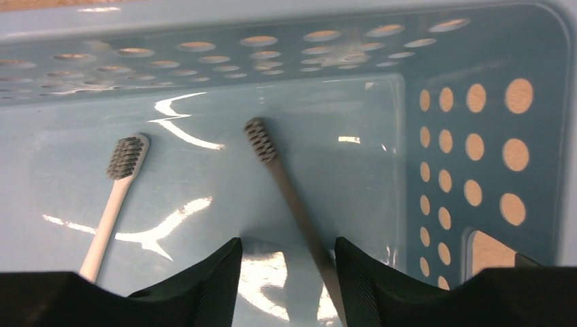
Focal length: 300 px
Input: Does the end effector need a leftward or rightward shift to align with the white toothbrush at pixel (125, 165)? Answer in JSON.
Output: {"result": "left"}
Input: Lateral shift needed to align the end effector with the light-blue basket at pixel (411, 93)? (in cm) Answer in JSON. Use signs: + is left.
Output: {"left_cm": -6}
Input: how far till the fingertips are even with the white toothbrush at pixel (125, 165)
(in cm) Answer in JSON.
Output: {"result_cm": 2}
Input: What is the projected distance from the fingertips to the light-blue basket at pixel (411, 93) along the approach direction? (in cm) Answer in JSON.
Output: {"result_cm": 3}
